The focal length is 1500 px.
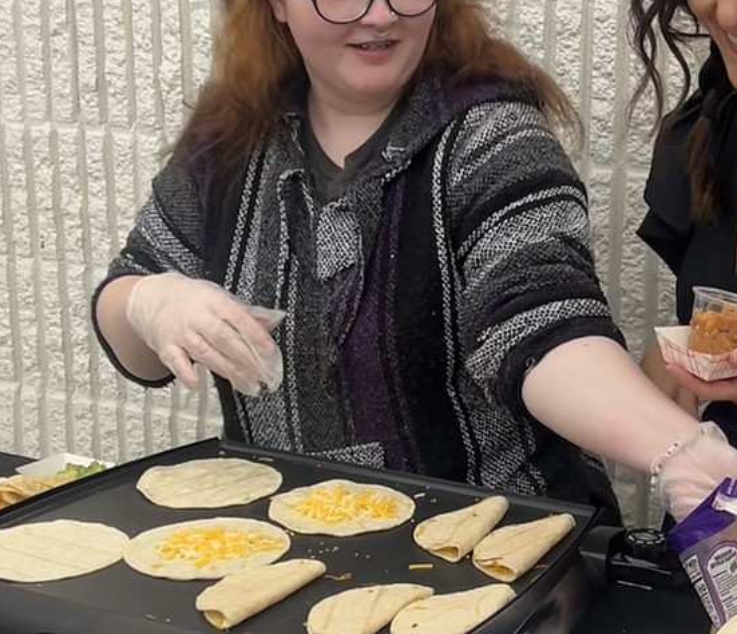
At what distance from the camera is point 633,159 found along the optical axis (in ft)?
8.45

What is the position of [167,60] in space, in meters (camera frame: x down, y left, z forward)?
(-0.51, 0.40, 3.10)

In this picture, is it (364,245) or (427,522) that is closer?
(427,522)

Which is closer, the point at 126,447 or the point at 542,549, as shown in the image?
the point at 542,549

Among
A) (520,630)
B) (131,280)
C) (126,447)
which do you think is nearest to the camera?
(520,630)

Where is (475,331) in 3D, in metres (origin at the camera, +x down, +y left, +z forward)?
(0.02, -0.14, 1.94)

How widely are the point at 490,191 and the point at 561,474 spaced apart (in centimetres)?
41

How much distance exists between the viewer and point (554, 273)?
1.87m

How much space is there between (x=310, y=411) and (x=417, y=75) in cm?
49

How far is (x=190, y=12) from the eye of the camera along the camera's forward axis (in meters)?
3.03

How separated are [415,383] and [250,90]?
1.54 ft

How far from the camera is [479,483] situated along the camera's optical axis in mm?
2039

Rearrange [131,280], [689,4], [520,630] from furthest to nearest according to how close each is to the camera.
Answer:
1. [131,280]
2. [689,4]
3. [520,630]

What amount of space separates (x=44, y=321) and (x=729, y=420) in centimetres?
197

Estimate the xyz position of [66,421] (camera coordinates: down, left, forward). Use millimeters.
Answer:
(240, 682, 3470)

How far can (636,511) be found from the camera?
2.72 meters

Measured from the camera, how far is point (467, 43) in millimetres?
2073

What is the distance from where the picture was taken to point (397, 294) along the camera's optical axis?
2.04 metres

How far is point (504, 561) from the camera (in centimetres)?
150

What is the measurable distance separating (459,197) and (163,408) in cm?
145

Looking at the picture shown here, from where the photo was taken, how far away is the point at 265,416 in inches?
85.5

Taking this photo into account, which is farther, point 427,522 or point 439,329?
point 439,329

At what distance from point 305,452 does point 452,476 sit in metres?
0.21
